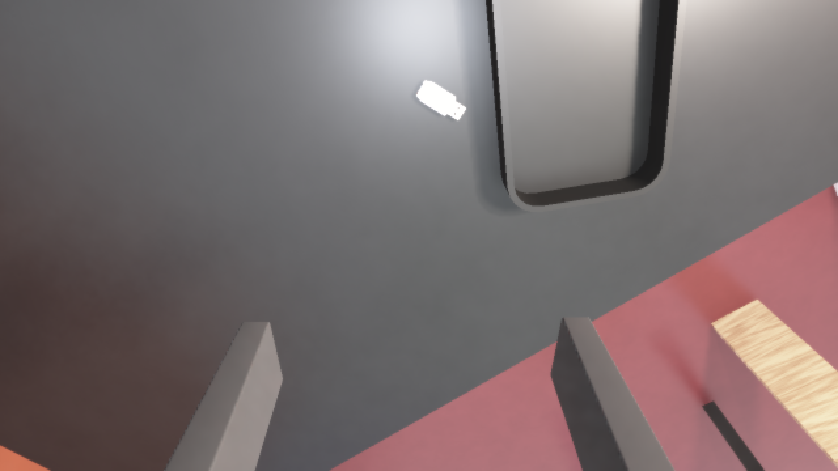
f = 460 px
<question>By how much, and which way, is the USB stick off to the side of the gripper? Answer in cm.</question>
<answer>right: 2.3</answer>
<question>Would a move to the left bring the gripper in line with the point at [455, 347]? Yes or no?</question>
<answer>No</answer>
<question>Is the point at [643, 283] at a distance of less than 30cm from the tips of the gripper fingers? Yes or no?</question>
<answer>No</answer>
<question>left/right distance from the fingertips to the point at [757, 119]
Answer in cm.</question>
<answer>right: 30.8</answer>
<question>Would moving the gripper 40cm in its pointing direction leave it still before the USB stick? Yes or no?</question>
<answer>No</answer>
